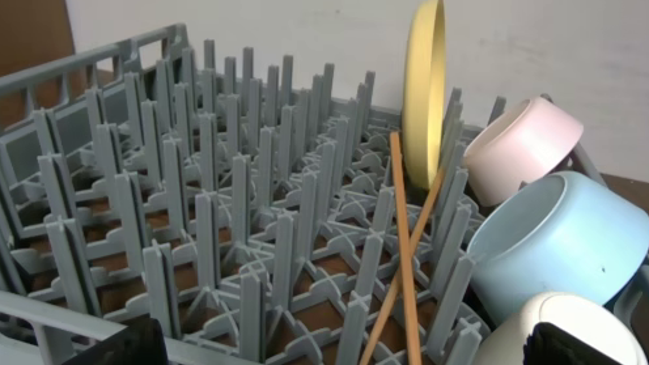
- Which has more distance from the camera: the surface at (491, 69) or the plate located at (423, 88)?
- It would be the surface at (491, 69).
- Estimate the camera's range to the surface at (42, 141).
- I'd say 359 mm.
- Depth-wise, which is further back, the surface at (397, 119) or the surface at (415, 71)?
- The surface at (397, 119), I'd say.
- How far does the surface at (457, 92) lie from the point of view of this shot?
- I'd say 512 mm.
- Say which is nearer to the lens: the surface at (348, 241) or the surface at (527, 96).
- the surface at (348, 241)
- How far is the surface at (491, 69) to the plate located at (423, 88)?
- About 268 mm.
